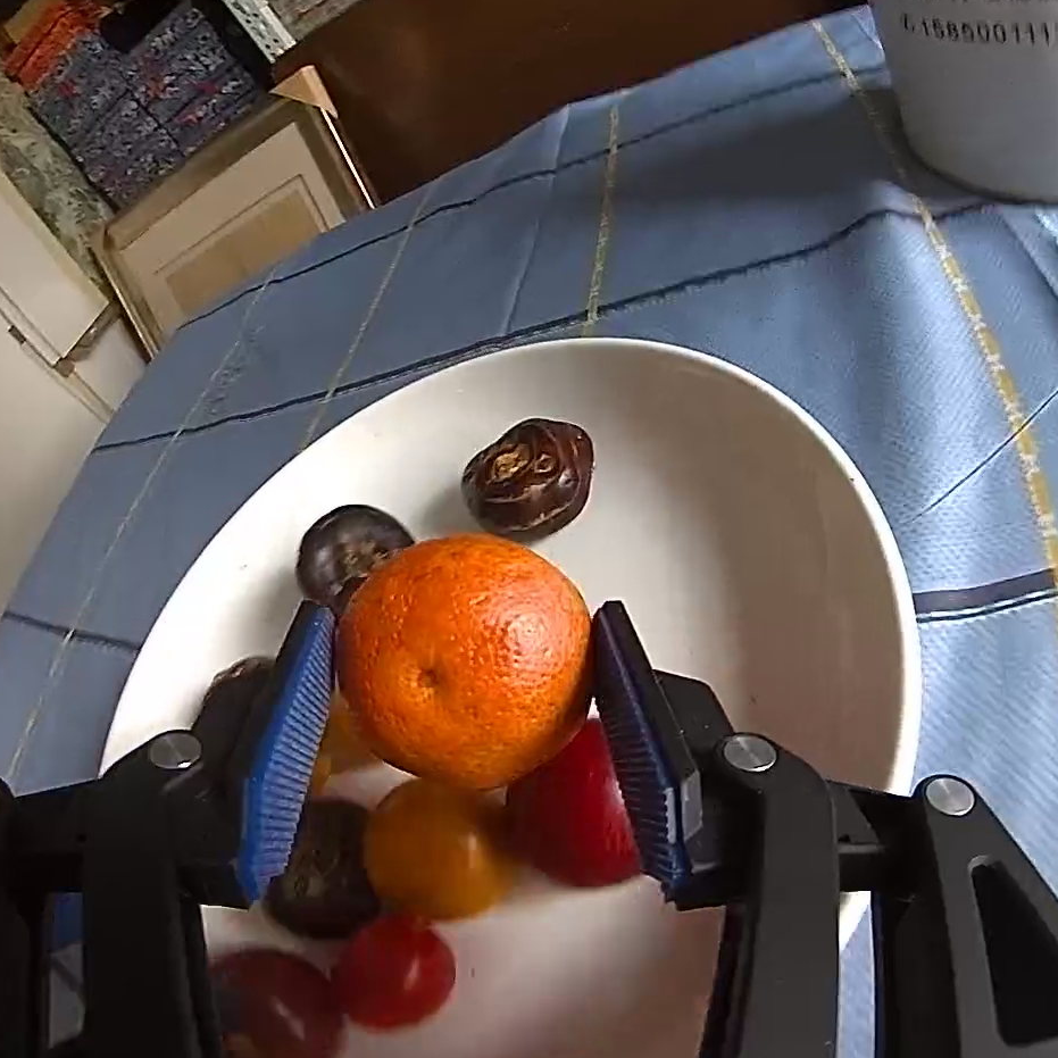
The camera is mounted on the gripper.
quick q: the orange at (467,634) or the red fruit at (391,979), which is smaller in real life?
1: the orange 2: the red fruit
2
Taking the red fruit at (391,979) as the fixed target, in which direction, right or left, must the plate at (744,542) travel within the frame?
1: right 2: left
2
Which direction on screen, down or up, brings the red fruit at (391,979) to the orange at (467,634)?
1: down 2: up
2
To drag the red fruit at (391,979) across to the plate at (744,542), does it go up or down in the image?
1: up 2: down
1
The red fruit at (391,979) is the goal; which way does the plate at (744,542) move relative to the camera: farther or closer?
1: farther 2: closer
2
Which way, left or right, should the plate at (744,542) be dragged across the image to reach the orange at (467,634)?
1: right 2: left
2
